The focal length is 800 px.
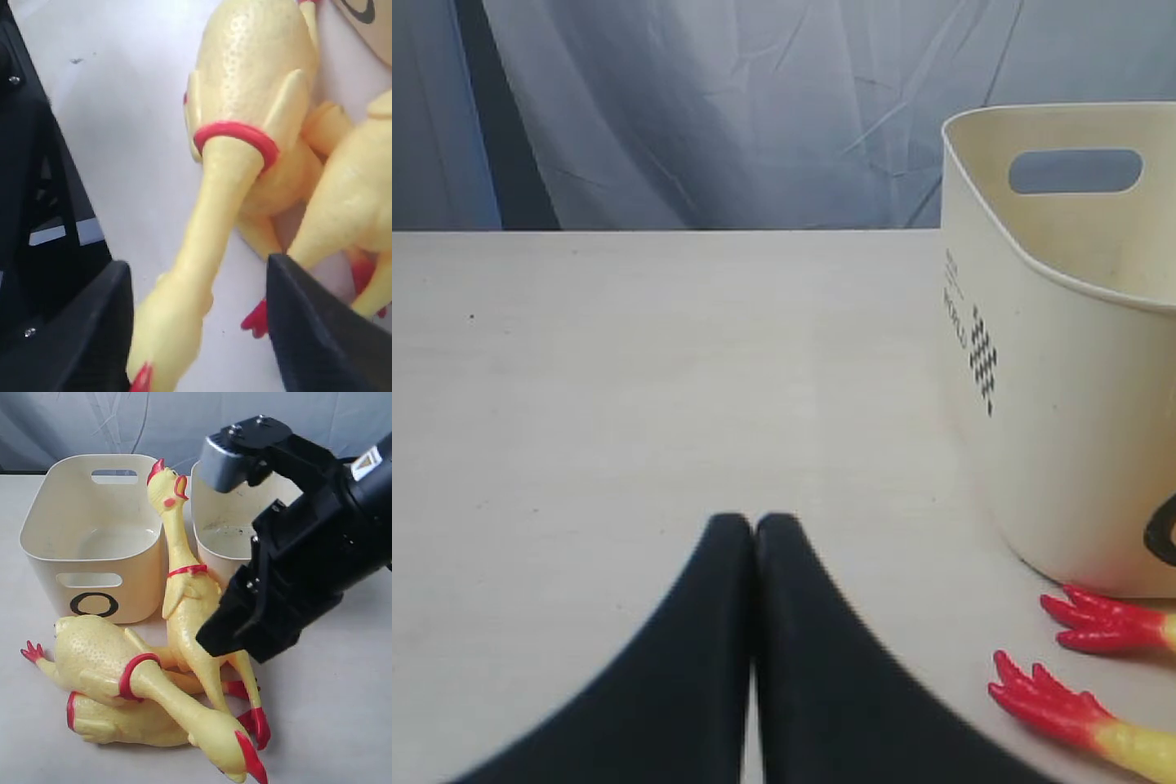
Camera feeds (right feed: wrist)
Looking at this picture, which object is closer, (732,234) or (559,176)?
(732,234)

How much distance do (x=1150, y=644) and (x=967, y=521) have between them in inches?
3.75

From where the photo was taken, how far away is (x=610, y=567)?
1.207 ft

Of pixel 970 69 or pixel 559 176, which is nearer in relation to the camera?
pixel 970 69

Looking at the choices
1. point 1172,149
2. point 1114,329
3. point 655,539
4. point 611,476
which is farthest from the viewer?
point 1172,149

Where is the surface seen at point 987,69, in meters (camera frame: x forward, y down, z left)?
(0.735, -0.294, -0.185)

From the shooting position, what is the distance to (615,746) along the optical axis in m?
0.063

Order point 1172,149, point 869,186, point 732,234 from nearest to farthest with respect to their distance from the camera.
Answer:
1. point 1172,149
2. point 732,234
3. point 869,186

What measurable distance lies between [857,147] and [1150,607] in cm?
55.1

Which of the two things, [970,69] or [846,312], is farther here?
[970,69]

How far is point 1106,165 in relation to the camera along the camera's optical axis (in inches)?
29.40

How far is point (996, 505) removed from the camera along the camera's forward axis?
36.2 cm

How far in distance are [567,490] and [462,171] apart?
76.6 cm

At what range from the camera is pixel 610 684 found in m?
0.074

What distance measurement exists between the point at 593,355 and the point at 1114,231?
1.099 feet

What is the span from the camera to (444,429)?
0.455 metres

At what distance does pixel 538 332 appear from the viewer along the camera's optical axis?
1.801 feet

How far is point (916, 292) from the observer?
1.957 feet

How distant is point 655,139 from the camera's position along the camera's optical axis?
0.847m

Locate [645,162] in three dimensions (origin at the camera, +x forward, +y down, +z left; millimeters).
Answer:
(872, -253, 152)

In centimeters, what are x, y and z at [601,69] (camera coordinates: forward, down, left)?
(82.1, -33.6, 19.0)

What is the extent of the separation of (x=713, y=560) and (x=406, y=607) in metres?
0.303

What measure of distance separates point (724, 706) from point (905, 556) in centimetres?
31.4
